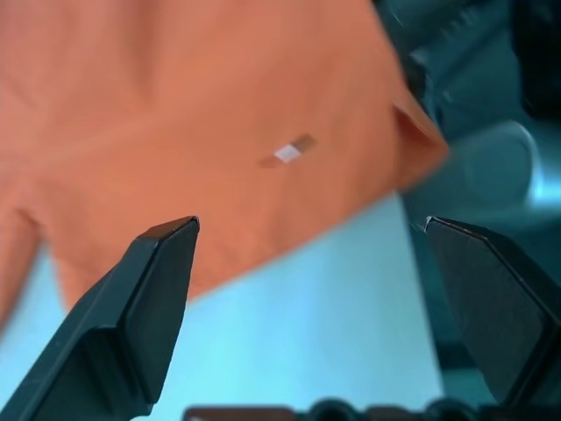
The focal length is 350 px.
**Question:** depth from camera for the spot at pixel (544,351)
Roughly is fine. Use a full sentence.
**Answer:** Measured from the camera, the spot at pixel (544,351) is 0.06 meters away.

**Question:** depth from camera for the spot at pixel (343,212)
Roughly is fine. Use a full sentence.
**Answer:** Measured from the camera, the spot at pixel (343,212) is 0.19 meters away.

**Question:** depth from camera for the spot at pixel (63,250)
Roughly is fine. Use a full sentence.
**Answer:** Measured from the camera, the spot at pixel (63,250) is 0.25 meters away.

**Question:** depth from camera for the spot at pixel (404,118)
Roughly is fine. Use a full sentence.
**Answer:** Measured from the camera, the spot at pixel (404,118) is 0.19 meters away.

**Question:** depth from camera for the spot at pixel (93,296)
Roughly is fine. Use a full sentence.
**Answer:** Measured from the camera, the spot at pixel (93,296) is 0.06 meters away.

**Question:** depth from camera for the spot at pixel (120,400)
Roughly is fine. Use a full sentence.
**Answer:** Measured from the camera, the spot at pixel (120,400) is 0.06 meters away.

